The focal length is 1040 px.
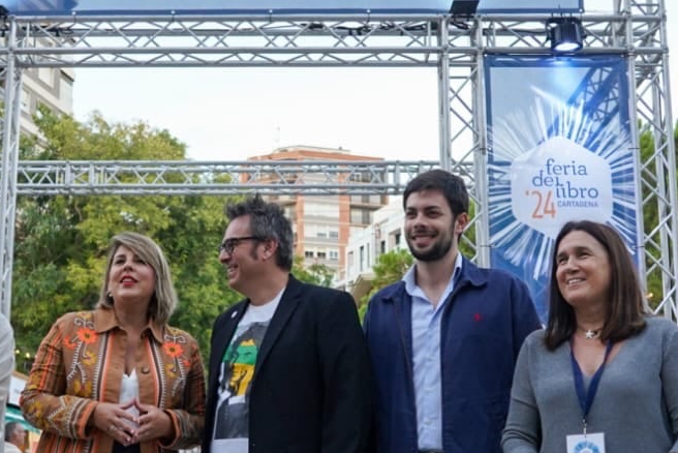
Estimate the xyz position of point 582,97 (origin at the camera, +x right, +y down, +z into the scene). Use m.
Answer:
(1.99, -1.04, 8.88)

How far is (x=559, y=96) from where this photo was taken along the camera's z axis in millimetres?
8855

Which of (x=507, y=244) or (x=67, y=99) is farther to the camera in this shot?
(x=67, y=99)

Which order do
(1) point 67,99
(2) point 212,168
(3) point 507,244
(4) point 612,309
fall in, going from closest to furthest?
(4) point 612,309 < (3) point 507,244 < (2) point 212,168 < (1) point 67,99

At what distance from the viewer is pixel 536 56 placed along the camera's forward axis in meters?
8.93

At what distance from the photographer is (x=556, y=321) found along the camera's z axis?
10.9 ft

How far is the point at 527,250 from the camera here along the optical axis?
8.59 metres

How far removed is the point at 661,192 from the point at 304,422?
21.3 ft

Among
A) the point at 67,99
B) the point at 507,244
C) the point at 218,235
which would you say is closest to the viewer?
the point at 507,244

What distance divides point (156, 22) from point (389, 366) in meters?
6.30

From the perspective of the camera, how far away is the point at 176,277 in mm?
28315

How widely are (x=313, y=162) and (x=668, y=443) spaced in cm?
1126

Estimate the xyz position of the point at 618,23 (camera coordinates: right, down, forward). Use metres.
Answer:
(2.32, -1.68, 9.10)

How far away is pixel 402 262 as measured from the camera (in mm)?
41908

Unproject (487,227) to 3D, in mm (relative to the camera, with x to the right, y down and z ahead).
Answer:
(1195, 14, 8632)

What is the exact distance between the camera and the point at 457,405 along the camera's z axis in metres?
3.40

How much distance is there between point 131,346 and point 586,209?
579 centimetres

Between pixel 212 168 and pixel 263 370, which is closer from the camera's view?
pixel 263 370

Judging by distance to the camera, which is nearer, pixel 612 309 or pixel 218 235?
pixel 612 309

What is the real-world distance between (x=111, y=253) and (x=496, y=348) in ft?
4.54

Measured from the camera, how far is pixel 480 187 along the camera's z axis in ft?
28.4

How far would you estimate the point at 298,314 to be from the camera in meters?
3.44

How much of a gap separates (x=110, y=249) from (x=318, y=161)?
10.9 meters
